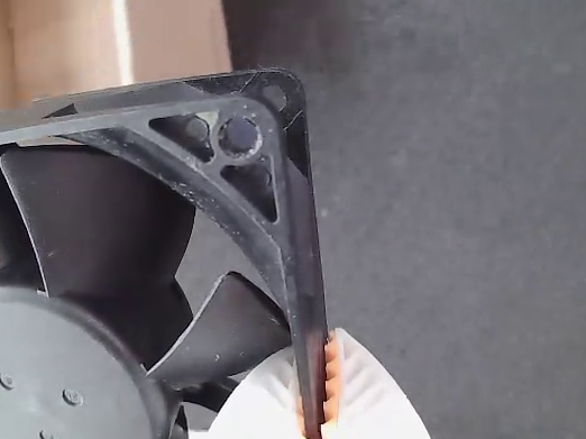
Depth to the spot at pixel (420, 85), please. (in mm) 282
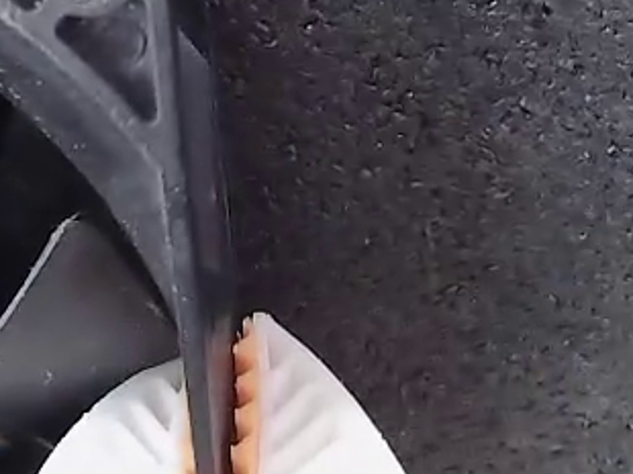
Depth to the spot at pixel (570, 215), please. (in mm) 109
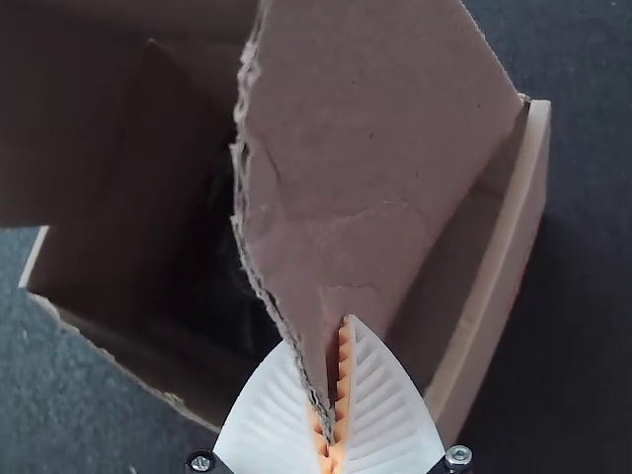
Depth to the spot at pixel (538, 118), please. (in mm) 149
